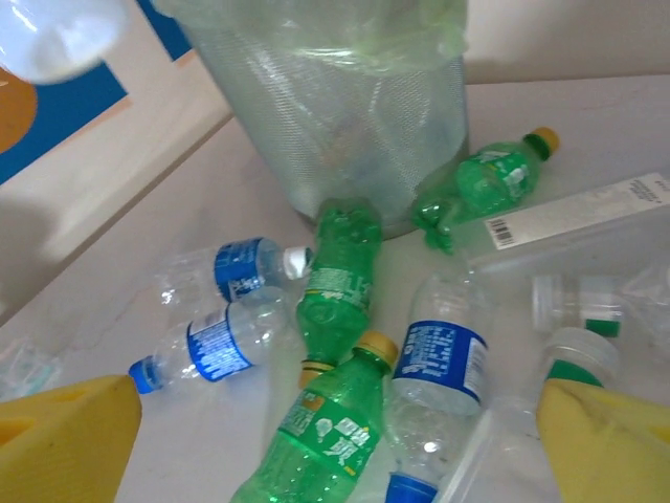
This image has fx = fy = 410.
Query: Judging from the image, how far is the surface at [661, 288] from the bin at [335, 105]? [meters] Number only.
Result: 0.244
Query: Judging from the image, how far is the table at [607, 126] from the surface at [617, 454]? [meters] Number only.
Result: 0.466
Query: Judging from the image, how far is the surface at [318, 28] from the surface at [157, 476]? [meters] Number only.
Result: 0.351
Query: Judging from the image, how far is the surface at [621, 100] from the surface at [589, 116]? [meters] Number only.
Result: 0.041
